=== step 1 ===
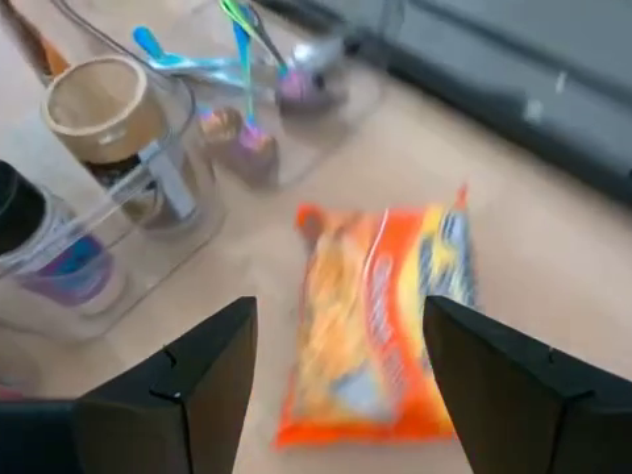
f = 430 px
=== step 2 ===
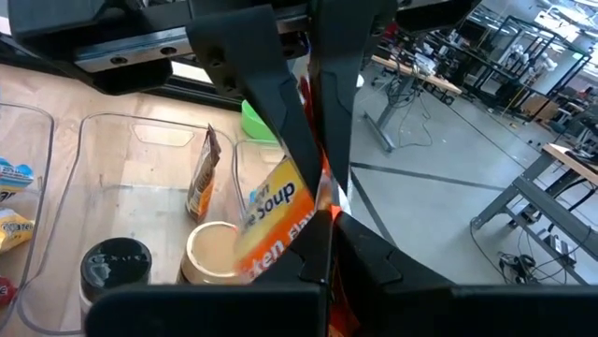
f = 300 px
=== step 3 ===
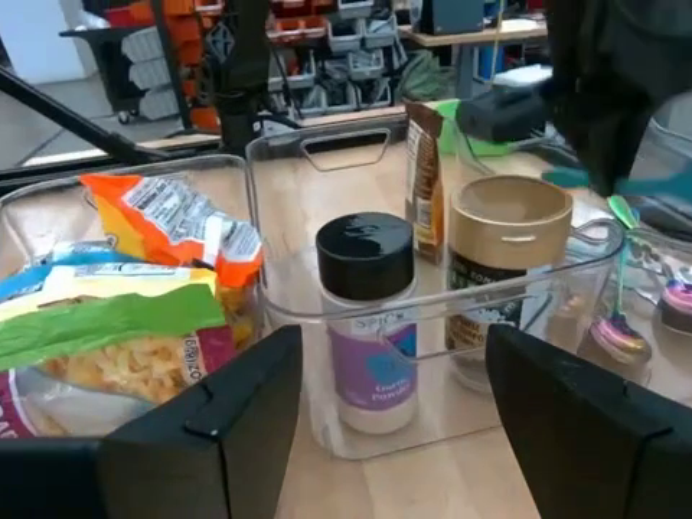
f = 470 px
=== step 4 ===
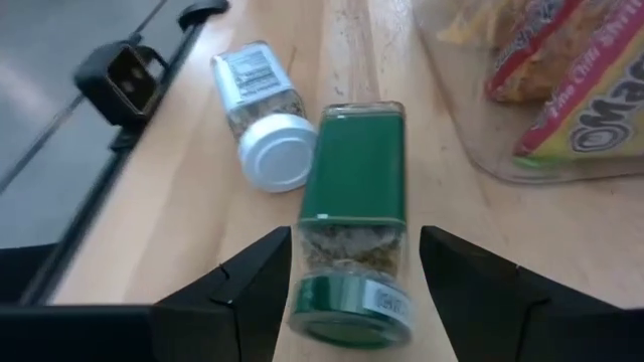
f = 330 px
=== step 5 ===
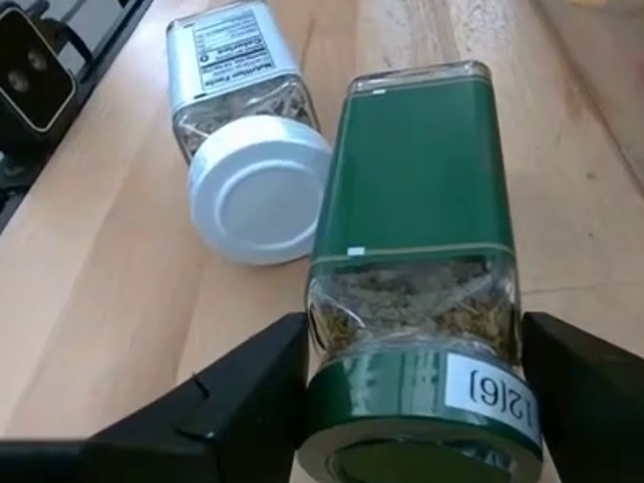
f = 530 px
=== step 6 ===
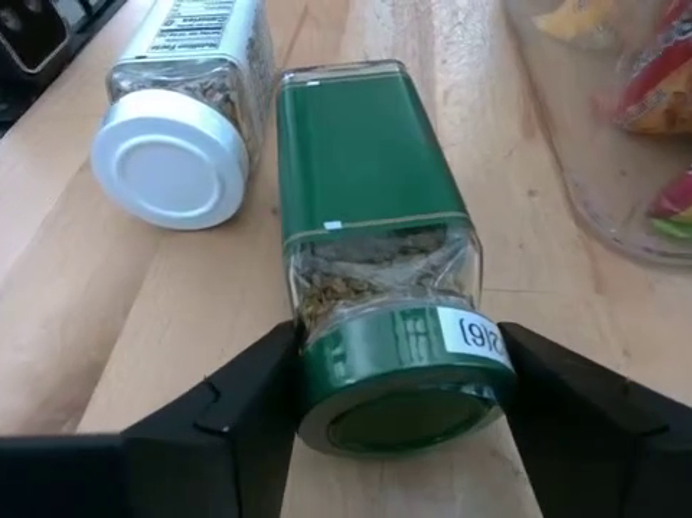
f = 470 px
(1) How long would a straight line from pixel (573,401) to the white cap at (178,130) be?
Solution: ~4.7 inches.
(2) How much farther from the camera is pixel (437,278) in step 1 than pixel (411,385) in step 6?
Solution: 5.9 inches.
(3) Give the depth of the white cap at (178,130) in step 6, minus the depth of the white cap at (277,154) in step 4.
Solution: -1.5 inches.
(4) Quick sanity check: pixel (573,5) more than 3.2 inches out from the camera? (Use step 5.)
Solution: Yes.
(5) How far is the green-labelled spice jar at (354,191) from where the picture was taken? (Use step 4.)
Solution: ~4.9 inches.
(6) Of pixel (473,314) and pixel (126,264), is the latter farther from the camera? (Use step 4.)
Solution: Yes.
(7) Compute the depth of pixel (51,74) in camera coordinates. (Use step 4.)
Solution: ~91.2 inches.
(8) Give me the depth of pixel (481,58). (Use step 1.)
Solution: ~14.1 inches.
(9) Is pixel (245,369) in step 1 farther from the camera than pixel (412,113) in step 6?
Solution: No.
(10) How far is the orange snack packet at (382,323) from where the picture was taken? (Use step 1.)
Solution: ~8.8 inches.
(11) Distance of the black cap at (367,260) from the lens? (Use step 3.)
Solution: ~7.7 inches.
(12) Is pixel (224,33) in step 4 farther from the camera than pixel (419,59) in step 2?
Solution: No.
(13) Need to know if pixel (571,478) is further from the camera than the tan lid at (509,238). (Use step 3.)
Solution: No.
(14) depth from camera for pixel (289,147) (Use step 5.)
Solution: ~5.2 inches.
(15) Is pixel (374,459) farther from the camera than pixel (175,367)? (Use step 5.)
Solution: No.
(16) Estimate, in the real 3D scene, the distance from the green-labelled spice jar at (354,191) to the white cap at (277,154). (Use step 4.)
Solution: ~2.4 inches.
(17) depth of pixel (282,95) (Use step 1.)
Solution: ~13.5 inches.
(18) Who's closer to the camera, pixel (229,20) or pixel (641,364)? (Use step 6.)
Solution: Pixel (641,364).
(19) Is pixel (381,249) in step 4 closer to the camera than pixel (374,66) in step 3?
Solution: Yes.
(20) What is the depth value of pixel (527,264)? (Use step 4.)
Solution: ~5.5 inches.
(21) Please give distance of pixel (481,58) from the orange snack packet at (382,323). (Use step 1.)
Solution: ~10.2 inches.
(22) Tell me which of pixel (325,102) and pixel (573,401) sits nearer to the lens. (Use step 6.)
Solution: Pixel (573,401).
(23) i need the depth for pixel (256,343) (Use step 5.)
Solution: ~3.5 inches.
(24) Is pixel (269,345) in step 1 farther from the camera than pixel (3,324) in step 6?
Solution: Yes.
